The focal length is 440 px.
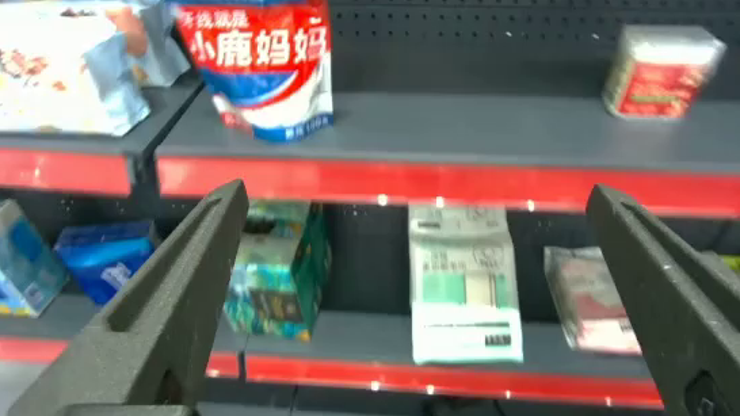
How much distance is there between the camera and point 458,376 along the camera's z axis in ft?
2.33

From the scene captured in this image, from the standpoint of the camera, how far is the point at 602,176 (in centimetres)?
41.8

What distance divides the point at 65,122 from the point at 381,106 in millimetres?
354

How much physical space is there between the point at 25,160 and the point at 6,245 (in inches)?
19.92

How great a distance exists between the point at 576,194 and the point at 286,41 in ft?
1.03

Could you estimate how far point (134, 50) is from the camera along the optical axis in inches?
22.08

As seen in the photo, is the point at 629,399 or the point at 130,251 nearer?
the point at 629,399

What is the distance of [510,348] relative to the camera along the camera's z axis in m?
0.70

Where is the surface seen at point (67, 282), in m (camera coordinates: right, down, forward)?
(-0.689, 0.170, 1.031)

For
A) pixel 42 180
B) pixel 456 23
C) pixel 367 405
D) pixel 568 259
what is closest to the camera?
pixel 42 180

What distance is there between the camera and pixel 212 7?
0.42 metres

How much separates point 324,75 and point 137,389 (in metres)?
0.42

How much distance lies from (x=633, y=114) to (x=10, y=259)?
1096 millimetres

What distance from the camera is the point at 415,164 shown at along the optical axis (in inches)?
17.42

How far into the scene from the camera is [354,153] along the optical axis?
1.489 ft

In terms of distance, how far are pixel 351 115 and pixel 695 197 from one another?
0.36 metres

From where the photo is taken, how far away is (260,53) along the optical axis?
17.04 inches

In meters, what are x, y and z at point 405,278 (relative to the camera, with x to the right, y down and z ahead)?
(0.069, 0.138, 0.867)

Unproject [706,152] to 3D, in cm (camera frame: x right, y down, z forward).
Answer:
(32.6, -5.4, 42.0)

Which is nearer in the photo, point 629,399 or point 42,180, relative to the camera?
point 42,180

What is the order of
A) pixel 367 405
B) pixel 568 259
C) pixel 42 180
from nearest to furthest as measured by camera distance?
1. pixel 42 180
2. pixel 568 259
3. pixel 367 405

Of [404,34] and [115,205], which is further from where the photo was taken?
[115,205]

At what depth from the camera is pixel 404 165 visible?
0.44m
